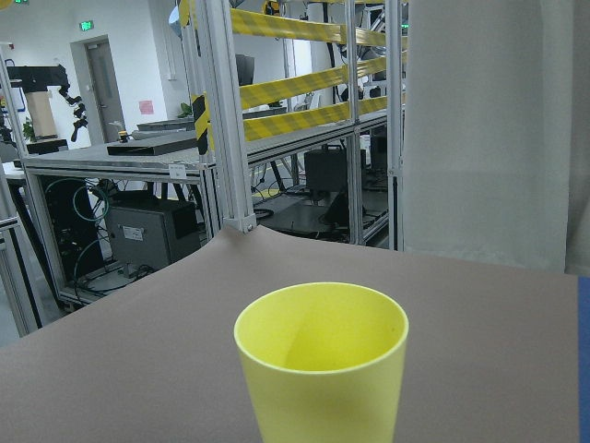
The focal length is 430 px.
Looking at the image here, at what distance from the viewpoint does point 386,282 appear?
42.9 cm

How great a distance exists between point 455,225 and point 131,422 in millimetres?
894

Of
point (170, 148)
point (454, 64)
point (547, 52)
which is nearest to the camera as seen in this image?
point (547, 52)

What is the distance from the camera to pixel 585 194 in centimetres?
85.2

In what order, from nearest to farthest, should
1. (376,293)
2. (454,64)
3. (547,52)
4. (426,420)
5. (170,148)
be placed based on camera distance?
(376,293) → (426,420) → (547,52) → (454,64) → (170,148)

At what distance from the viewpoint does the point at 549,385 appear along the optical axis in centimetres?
26.9

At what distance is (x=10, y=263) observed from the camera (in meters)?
0.878

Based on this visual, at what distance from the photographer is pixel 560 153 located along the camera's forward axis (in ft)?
2.697

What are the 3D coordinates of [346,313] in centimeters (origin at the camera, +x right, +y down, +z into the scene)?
(2.6, 4.6, 21.9)

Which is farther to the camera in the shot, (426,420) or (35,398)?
(35,398)

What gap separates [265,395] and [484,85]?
919 millimetres

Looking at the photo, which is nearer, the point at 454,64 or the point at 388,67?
the point at 454,64

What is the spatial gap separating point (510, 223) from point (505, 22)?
0.418 m

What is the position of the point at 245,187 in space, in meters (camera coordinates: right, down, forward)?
(-0.065, -0.047, 0.563)

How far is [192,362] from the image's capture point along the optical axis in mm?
330

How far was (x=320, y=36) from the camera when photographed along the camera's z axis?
78.63 inches

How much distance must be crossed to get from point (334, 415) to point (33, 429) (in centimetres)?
22.2

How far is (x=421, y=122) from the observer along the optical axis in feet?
3.186

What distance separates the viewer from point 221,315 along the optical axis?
1.303ft

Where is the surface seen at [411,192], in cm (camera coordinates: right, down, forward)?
(27.7, -7.3, 101.6)

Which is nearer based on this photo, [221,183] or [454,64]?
[221,183]

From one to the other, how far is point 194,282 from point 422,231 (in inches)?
27.89

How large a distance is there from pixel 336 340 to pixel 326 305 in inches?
0.76
